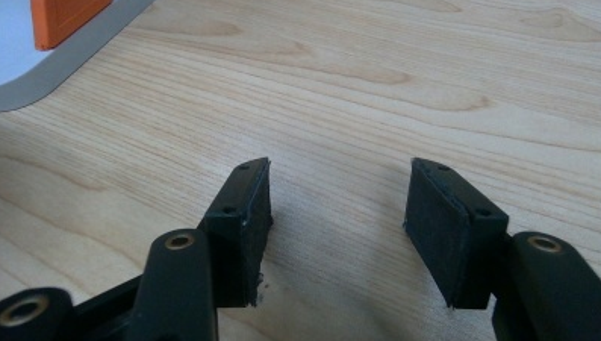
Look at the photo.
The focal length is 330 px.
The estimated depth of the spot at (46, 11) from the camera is 13.0 centimetres.
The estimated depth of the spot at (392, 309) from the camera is 9.6 centimetres.
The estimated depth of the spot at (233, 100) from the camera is 13.9 centimetres.
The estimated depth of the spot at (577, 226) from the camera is 10.7 centimetres.
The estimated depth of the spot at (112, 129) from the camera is 13.3 centimetres.
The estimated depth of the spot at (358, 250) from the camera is 10.5 centimetres.
